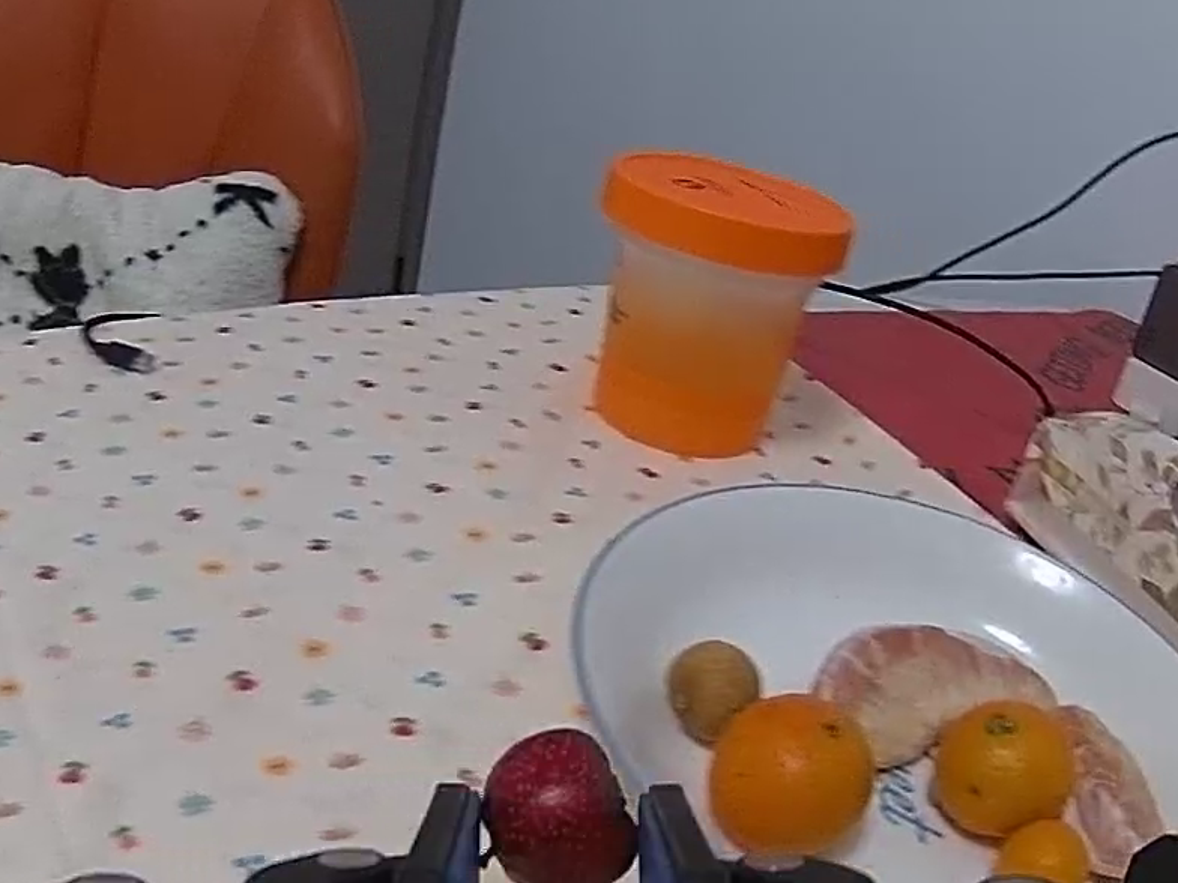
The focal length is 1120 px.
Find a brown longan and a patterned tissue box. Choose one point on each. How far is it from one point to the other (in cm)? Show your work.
Brown longan: pixel (714, 687), depth ≈ 29.5 cm
Patterned tissue box: pixel (1172, 544), depth ≈ 38.7 cm
Difference in the image plane ≈ 19.8 cm
Depth difference = 38.7 - 29.5 = 9.2 cm
Straight-line distance = sqrt(difference in the image plane^2 + depth difference^2) = sqrt(19.8^2 + 9.2^2) = 21.8 cm
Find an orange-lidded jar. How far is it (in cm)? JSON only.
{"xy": [714, 304], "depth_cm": 42.5}
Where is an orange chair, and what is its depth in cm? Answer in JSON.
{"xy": [83, 86], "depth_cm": 80.5}
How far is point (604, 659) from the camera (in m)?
0.283
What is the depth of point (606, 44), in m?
1.409
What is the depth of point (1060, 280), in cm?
92.4
